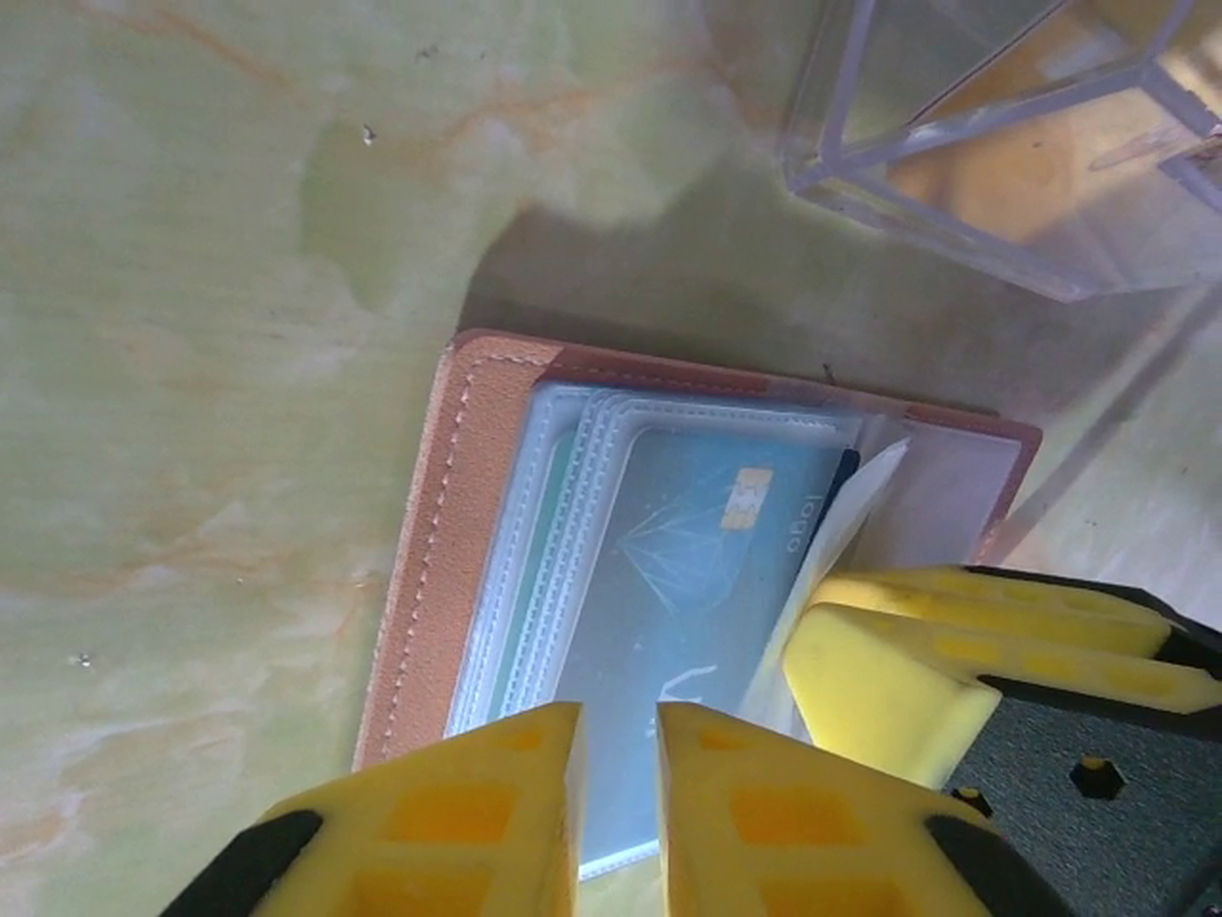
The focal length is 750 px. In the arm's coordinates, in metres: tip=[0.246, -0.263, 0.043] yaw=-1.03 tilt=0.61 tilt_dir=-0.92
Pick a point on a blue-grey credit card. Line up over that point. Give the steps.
Blue-grey credit card: at (697, 574)
Going straight down, the gripper lands at: (542, 611)
Offset right in the picture ~ 0.028 m
Offset up in the picture ~ -0.003 m
Picture right, in the arm's axes = (cos(yaw), sin(yaw)) = (cos(-1.03), sin(-1.03)) = (0.515, -0.857)
Picture up, in the arm's axes = (-sin(yaw), cos(yaw)) = (0.857, 0.515)
Move = offset right * picture right + offset up * picture up = 0.028 * (0.515, -0.857) + (-0.003) * (0.857, 0.515) = (0.012, -0.026) m
Target = tip + move = (0.246, -0.263) + (0.012, -0.026) = (0.258, -0.289) m
Length of the move = sqrt(0.012**2 + (-0.026)**2) = 0.029 m
Lined up before the move (within 0.02 m)? 0.029 >= 0.02, so no
